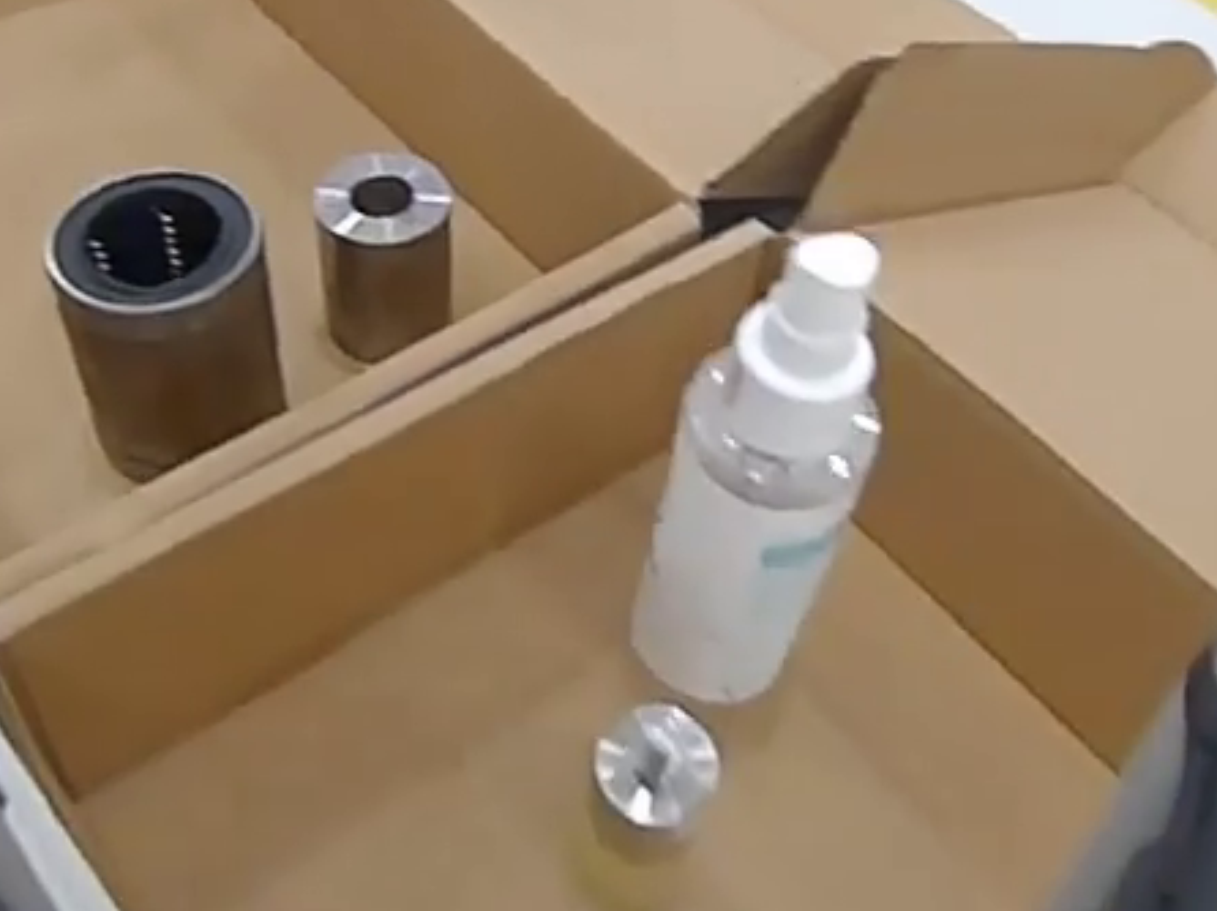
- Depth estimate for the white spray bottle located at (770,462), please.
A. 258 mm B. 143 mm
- A. 258 mm
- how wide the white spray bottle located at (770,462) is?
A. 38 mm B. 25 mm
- A. 38 mm
